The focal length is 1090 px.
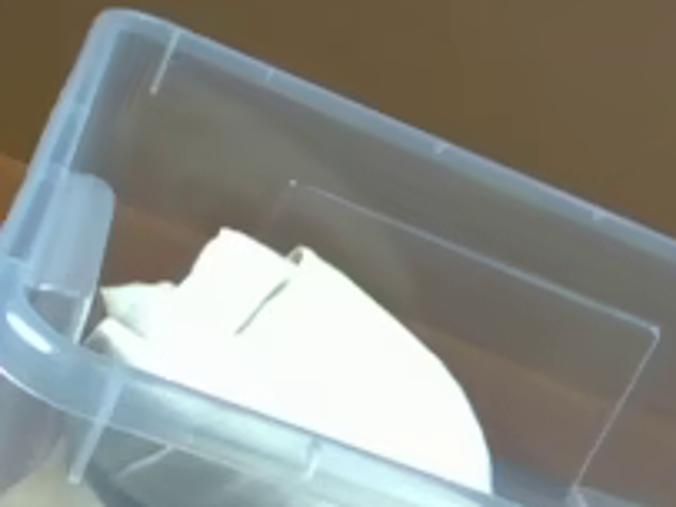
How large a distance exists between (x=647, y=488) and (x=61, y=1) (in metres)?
0.388

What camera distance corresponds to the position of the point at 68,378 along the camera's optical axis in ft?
0.662

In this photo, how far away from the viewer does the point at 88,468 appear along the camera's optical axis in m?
0.217

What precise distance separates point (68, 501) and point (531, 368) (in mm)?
324

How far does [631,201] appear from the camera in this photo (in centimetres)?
62.3

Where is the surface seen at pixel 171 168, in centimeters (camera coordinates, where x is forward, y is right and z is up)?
(45.2, -7.1, 3.5)

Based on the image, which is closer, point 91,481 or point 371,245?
point 91,481

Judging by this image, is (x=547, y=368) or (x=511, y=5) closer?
(x=547, y=368)

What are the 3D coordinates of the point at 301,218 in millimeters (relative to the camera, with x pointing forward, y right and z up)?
(469, -17, 14)

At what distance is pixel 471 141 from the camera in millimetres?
603

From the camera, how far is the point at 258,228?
0.469 m

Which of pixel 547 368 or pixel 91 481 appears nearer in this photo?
pixel 91 481

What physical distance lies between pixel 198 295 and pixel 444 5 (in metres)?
0.253

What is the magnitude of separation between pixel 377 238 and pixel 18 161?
23.2cm

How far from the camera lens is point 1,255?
0.224 metres

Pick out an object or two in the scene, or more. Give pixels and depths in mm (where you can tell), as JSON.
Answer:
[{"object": "cream garment", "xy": [321, 355]}, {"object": "container", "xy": [28, 311], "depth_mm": 209}]

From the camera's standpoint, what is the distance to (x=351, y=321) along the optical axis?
1.283 feet

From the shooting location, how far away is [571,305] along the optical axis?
1.635 feet
